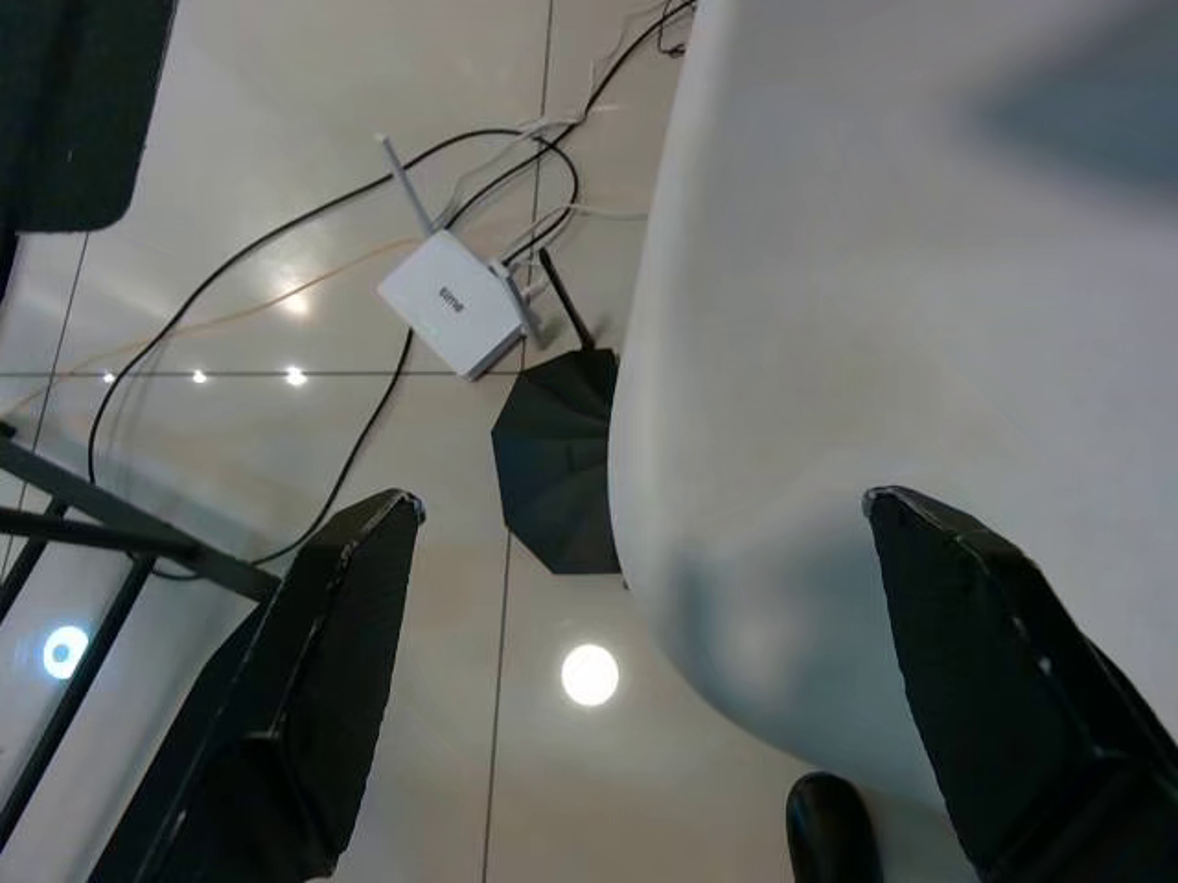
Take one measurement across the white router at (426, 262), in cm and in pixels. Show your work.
True span ≈ 10.3 cm
Endpoints: (385, 299), (454, 238)
Span in pixels = √((454 - 385)² + (299 - 238)²) = 92 px
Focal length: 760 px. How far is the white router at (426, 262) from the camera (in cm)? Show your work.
Depth = focal length × true span / span in pixels = 760 × 10.3 / 92 = 85.1 cm
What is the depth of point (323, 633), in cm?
7.5
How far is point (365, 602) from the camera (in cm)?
8.5
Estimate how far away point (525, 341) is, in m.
0.840
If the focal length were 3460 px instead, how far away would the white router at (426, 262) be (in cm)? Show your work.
Depth = focal length × true span / span in pixels = 3460 × 10.3 / 92 = 387.4 cm
